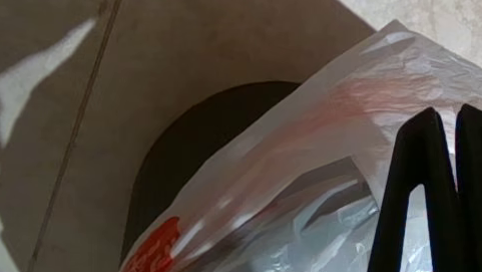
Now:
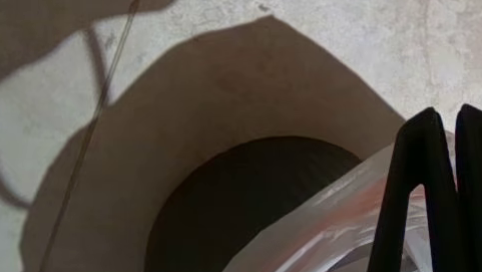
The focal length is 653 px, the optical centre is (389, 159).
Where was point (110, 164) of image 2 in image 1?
[106, 134]
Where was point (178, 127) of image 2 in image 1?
[176, 97]
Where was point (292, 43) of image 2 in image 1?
[292, 9]
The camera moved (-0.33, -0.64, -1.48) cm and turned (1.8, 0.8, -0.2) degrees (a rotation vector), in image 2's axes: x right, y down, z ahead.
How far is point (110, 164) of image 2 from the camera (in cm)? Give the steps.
Same point in image 1: (106, 134)
Lens distortion: small
Corrected for the turn = (106, 134) rotated by (-1.8, -0.8, 0.2) degrees = (95, 153)
Disparity in x = 95 - 110 = -15 px
Pixels from centre = 95 - 389 = -294 px
Depth = (focal length × move right - pixels from centre × move ahead) / disparity = (653 × (-0.33) - (-294) × (-1.48)) / (-15) = (-215.49 - 435.12) / (-15) = -650.61 / (-15) = 43.4 cm
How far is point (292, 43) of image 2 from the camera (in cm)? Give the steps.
Same point in image 1: (292, 9)
Lens distortion: small
Corrected for the turn = (292, 9) rotated by (-1.8, -0.8, 0.2) degrees = (284, 30)
Disparity in y = 30 - 43 = -13 px
Pixels from centre = 30 - 159 = -129 px
Depth = (focal length × move down - pixels from centre × move ahead) / disparity = (653 × (-0.64) - (-129) × (-1.48)) / (-13) = (-417.92 - 190.92) / (-13) = -608.84 / (-13) = 46.8 cm
